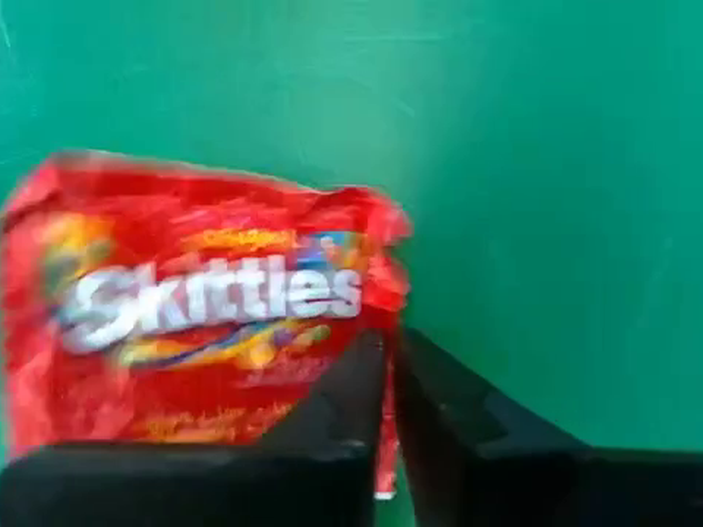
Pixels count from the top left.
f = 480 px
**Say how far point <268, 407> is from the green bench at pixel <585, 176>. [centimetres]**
8.1 centimetres

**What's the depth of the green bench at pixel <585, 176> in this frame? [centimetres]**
9.6 centimetres

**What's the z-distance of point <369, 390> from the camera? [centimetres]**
7.4 centimetres

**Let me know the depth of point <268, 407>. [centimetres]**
10.2 centimetres

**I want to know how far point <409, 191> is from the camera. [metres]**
0.103 metres

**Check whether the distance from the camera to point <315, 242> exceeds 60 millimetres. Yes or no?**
Yes

